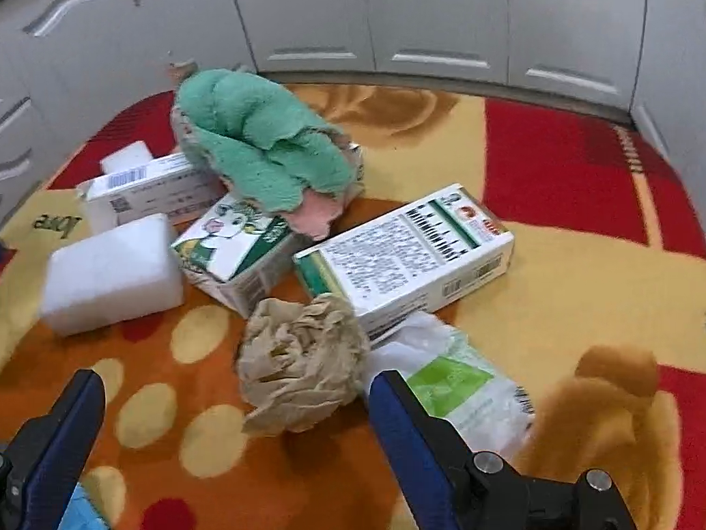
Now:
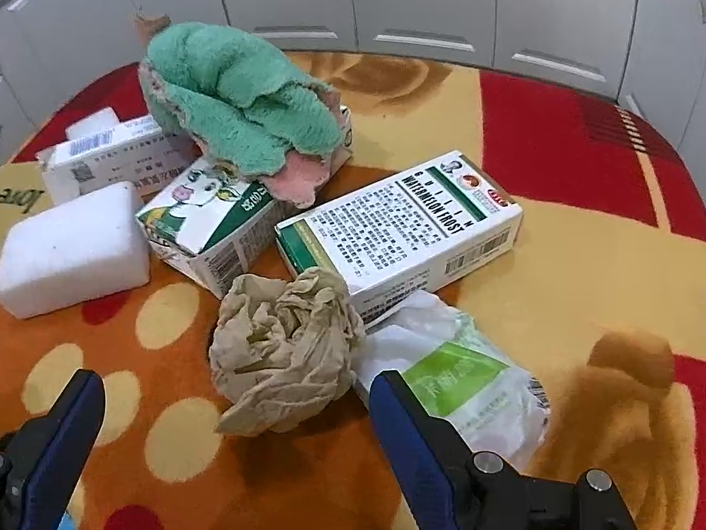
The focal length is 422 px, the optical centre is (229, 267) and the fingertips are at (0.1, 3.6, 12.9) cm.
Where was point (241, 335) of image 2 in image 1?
[265, 351]
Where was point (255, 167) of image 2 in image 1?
[276, 205]
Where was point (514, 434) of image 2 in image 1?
[499, 437]
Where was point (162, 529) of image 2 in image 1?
[193, 519]
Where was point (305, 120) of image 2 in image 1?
[320, 162]
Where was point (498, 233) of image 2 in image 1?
[491, 259]
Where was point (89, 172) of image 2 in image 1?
[126, 204]
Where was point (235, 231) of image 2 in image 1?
[260, 260]
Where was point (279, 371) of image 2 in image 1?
[295, 379]
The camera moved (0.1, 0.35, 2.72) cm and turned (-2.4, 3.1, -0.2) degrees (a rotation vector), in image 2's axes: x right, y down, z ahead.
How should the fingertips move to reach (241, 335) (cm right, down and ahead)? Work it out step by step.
In image 1: (265, 351)
Lens distortion: small
With the camera's turn undone = (265, 351) rotated by (2.4, -3.1, 0.2) degrees = (242, 333)
Disparity in y = 333 - 335 = -2 px, too small to triangulate
Estimated depth: about 13.1 cm
Right of the camera = (x - centre x) * depth / focal length = (241 - 229) * 13.1 / 422 = 0.4 cm
Down from the camera = (y - centre y) * depth / focal length = (335 - 267) * 13.1 / 422 = 2.1 cm
Offset = (right, down, depth) - fingertips = (0.4, 2.1, 13.1) - (0.1, 3.6, 12.9) = (0.3, -1.5, 0.2) cm
Would closing now pinch that exact spot? maybe
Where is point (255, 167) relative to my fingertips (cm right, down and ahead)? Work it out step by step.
In image 1: (276, 205)
Lens distortion: too large to triangulate
Estimated depth: about 17.8 cm
Right of the camera = (x - centre x) * depth / focal length = (255 - 229) * 17.8 / 422 = 1.1 cm
Down from the camera = (y - centre y) * depth / focal length = (167 - 267) * 17.8 / 422 = -4.2 cm
Offset = (right, down, depth) - fingertips = (1.1, -4.2, 17.8) - (0.1, 3.6, 12.9) = (1.0, -7.8, 4.9) cm
Would closing now pinch that exact spot? no
